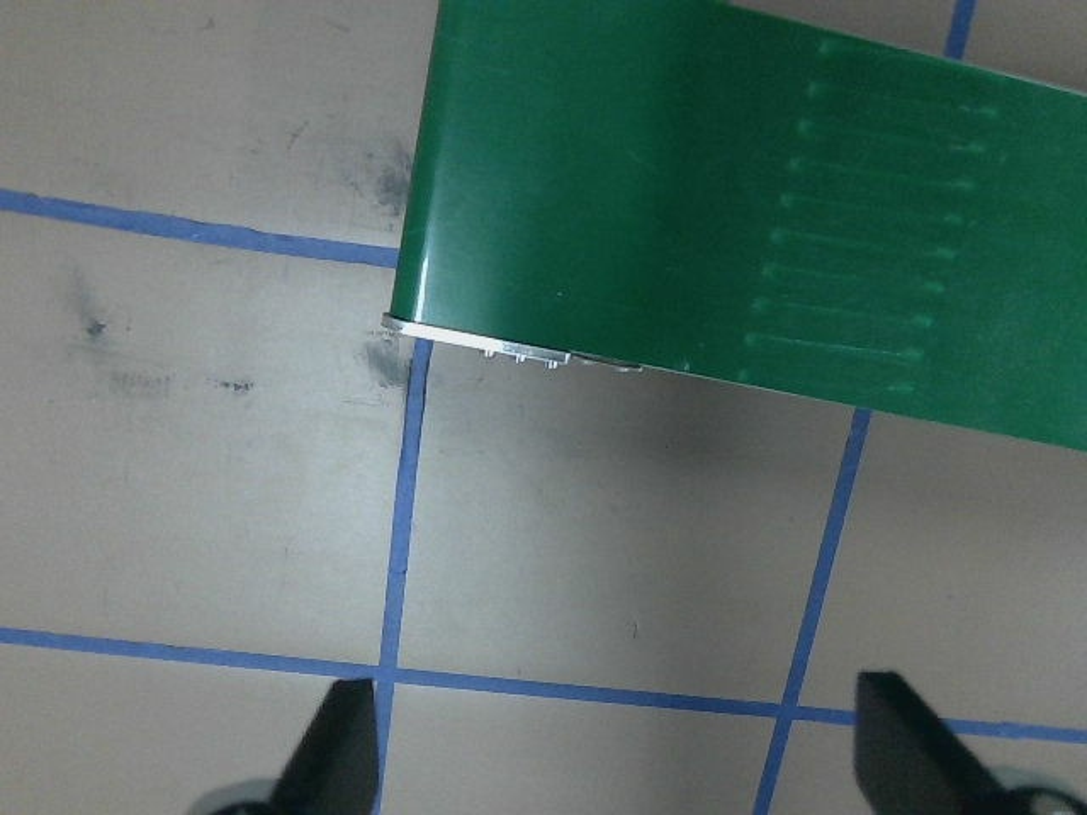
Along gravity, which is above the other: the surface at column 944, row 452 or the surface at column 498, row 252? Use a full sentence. The one that's higher is the surface at column 498, row 252.
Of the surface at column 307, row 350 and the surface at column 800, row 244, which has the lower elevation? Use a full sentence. Of the surface at column 307, row 350 and the surface at column 800, row 244, the surface at column 307, row 350 is lower.
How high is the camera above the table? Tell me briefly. The camera is 41.0 centimetres above the table.
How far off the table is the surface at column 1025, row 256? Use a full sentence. Measured up from the table, the surface at column 1025, row 256 is at 6.9 centimetres.
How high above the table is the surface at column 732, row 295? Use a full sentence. Measured up from the table, the surface at column 732, row 295 is at 7.2 centimetres.
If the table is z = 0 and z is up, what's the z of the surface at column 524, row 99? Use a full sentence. Measured up from the table, the surface at column 524, row 99 is at 7.0 centimetres.
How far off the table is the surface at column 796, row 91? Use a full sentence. Relative to the table, the height of the surface at column 796, row 91 is 6.9 centimetres.
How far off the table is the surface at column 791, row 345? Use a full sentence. Measured up from the table, the surface at column 791, row 345 is at 7.3 centimetres.
